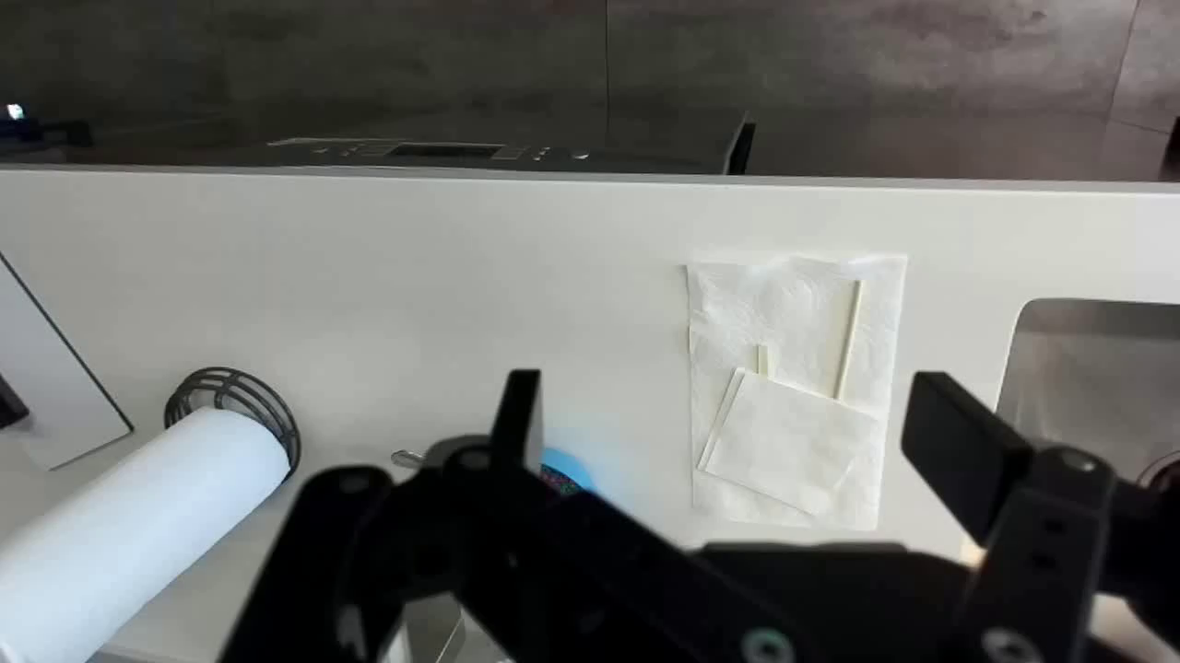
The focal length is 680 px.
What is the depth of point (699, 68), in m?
1.293
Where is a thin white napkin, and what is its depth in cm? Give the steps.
Location: (788, 440)
Endpoints: (724, 417), (850, 468)
Size in pixels = √((850 − 724)² + (468 − 417)²) = 136 px
Actual size ≈ 12.4 cm
Distance = focal length × actual size / size in pixels = 680 × 12.4 / 136 = 62.0 cm
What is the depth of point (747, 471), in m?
0.659
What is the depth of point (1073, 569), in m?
0.084
